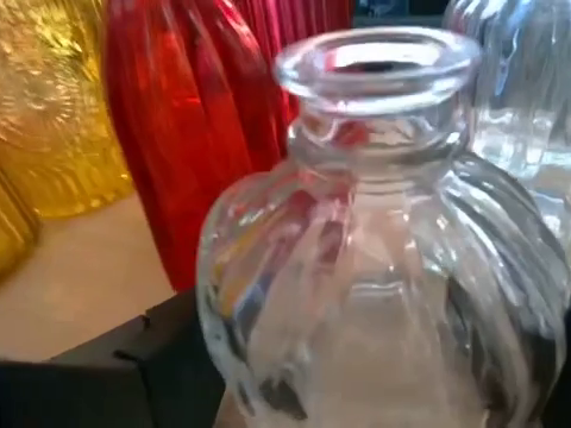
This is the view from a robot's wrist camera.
**In a horizontally flipped print of this photo, which half, left or right, should you tell a friend to check for the red vase at 190,88?
[1] left
[2] right**
2

**Viewing the camera frame correctly, on which side of the gripper is the yellow vase at 22,42, left or right?
[1] right
[2] left**
2

**If the arm picks up objects in order from the right of the image to the left, which does it grab first, the yellow vase at 22,42 or the red vase at 190,88?
[1] the yellow vase
[2] the red vase**
2

